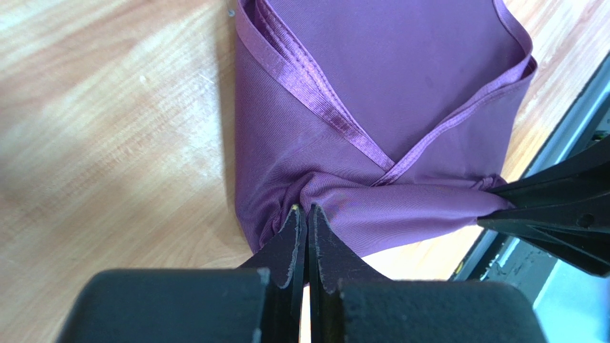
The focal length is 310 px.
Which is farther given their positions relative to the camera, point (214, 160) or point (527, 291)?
point (527, 291)

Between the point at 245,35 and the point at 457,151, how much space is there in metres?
0.17

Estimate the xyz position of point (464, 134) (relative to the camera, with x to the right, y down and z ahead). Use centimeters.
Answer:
(11.7, -3.1, 23.3)

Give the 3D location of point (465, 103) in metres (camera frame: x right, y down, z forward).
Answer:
(0.113, -0.052, 0.224)

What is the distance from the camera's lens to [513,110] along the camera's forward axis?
261 mm

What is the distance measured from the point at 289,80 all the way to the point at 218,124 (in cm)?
4.0

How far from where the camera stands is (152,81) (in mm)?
122

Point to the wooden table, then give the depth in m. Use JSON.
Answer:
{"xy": [107, 107], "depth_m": 0.116}

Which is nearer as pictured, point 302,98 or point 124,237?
point 124,237

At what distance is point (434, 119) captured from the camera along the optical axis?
0.702 feet

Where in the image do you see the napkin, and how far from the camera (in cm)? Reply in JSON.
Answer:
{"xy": [401, 85], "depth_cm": 19.6}

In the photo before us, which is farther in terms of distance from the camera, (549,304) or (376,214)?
(549,304)

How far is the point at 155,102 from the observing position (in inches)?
4.89

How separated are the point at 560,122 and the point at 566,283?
0.720ft

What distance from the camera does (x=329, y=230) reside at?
0.356ft

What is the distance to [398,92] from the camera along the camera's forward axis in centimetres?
19.5

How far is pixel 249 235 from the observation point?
14.8cm

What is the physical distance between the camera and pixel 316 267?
0.254 ft

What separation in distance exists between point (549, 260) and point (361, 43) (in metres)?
0.35
